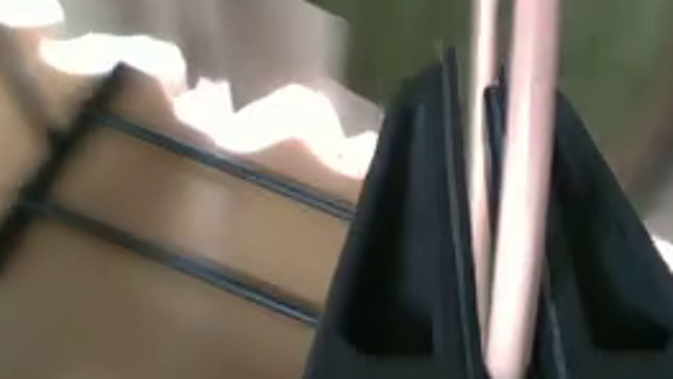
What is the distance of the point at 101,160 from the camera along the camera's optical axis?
4.357ft

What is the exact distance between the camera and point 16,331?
1.203 m

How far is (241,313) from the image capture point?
121.1 cm

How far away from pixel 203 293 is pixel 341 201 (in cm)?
24.4

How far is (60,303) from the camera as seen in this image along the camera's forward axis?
122.1cm

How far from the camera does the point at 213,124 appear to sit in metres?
1.344

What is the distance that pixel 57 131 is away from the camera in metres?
1.333

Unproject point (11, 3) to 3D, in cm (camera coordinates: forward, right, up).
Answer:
(139.2, -53.0, 30.5)

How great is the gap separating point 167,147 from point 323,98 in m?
0.260

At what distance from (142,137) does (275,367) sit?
426 mm

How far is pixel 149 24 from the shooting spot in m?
1.231

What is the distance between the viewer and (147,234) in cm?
126.9

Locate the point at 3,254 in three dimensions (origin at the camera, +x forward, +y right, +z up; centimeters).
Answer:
(125.5, -47.8, -9.3)

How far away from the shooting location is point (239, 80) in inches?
49.16

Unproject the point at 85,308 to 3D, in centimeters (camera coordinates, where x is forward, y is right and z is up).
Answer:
(121.7, -35.0, -16.7)
